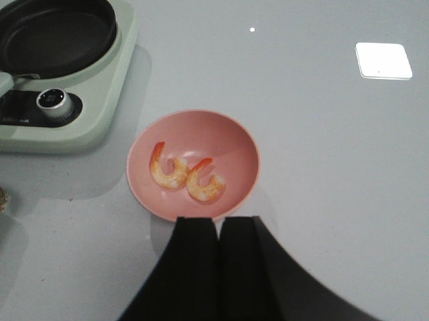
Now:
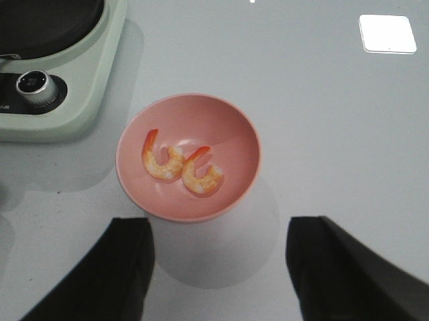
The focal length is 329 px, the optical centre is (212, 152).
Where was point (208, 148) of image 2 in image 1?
[211, 159]
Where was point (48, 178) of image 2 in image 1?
[61, 187]
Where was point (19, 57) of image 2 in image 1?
[39, 77]
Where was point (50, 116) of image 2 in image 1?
[66, 129]
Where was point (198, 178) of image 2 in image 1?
[202, 186]
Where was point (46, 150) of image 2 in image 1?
[60, 162]
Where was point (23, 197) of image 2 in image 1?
[38, 204]
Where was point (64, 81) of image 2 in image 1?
[79, 98]
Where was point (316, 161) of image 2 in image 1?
[311, 173]
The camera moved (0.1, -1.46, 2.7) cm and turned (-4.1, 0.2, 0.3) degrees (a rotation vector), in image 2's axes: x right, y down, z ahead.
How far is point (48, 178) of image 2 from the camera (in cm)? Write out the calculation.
Match in image 1: (61, 187)
Lens distortion: small
With the camera's turn undone = (61, 187) rotated by (4.1, -0.2, -0.3) degrees = (61, 164)
Parallax in y = 164 - 178 = -14 px
Pixels from centre = 164 - 152 = 12 px
Depth = (focal length * move down - pixels from centre * move ahead) / parallax = (329 * (-1.46) - 12 * 2.7) / (-14) = (-480.34 - 32.4) / (-14) = -512.74 / (-14) = 36.6 cm
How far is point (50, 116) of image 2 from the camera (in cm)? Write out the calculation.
Match in image 1: (66, 129)
Lens distortion: small
With the camera's turn undone = (66, 129) rotated by (4.1, -0.2, -0.3) degrees = (63, 106)
Parallax in x = 63 - 50 = 13 px
Pixels from centre = 63 - 212 = -149 px
Depth = (focal length * move right - pixels from centre * move ahead) / parallax = (329 * 0.1 - (-149) * 2.7) / 13 = (32.9 - (-402.3)) / 13 = 435.2 / 13 = 33.5 cm
